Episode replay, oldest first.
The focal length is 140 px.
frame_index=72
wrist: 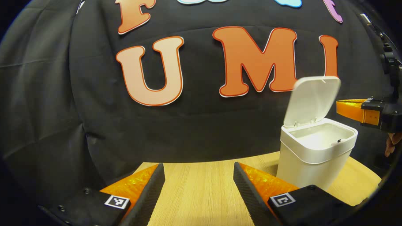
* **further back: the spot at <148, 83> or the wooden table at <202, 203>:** spot at <148, 83>
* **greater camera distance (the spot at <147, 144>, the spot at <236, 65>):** spot at <147, 144>
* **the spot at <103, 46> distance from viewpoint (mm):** 491
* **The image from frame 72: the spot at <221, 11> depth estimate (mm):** 413
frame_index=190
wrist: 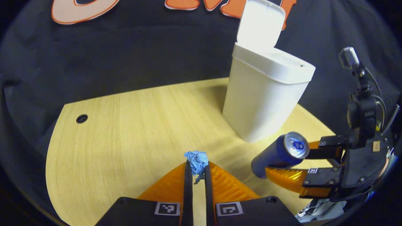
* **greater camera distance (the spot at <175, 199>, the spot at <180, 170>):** spot at <180, 170>
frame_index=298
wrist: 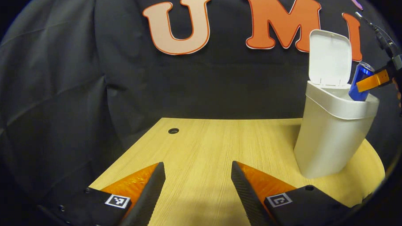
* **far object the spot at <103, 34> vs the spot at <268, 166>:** spot at <103, 34>
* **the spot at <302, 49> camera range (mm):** 345
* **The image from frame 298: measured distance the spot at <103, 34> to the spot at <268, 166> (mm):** 885
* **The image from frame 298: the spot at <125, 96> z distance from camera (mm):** 611
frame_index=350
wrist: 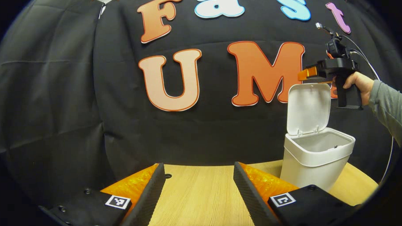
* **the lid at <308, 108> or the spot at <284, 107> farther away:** spot at <284, 107>
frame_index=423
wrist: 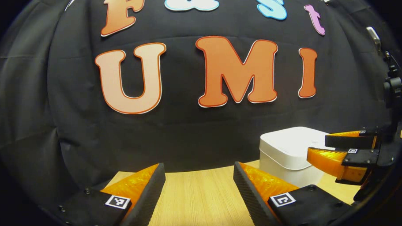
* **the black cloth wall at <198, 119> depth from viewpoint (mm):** 559
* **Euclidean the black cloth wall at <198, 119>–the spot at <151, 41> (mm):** 406
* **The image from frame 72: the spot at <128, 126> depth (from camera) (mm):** 601
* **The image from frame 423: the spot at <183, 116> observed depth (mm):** 550
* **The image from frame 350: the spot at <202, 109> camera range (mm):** 541
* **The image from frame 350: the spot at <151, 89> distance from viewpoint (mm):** 561
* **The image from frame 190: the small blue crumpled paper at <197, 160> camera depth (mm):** 129
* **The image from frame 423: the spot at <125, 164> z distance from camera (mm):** 560
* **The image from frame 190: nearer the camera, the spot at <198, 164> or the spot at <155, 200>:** spot at <155, 200>
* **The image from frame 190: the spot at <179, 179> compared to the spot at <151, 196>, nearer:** spot at <151, 196>
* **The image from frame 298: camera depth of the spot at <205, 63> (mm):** 462
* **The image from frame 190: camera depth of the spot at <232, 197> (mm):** 76
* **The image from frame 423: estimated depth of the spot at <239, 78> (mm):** 515
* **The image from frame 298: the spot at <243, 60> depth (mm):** 424
